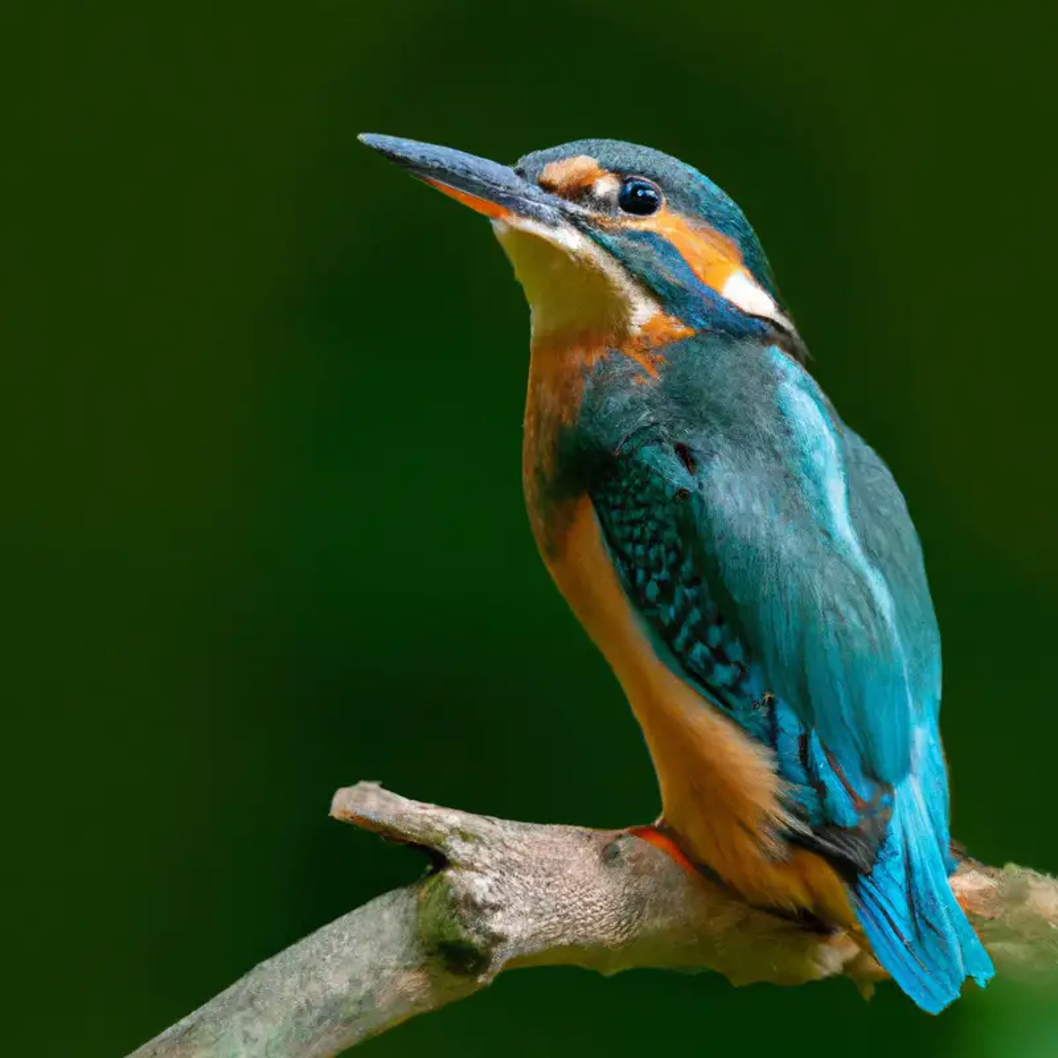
Q1. Determine the physical width of the kingfisher at x=732, y=550. Reply in plain English.
A1. It's about 5.1 cm across.

